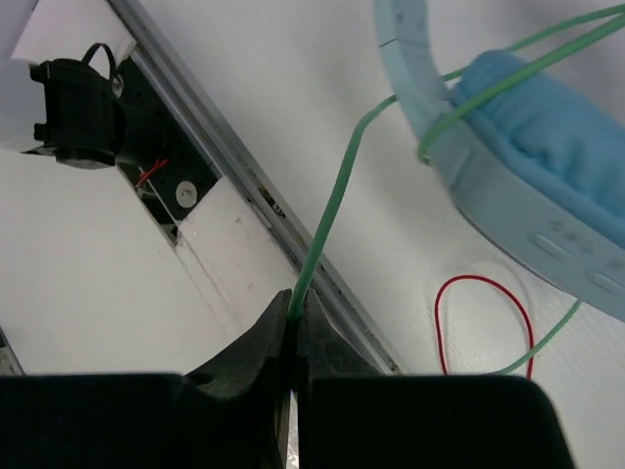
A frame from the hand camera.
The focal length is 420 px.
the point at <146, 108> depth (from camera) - 44 centimetres.
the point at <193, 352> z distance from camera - 47 centimetres.
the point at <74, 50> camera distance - 53 centimetres.
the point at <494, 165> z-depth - 13 centimetres.
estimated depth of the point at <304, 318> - 11 centimetres.
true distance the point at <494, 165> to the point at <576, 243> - 3 centimetres.
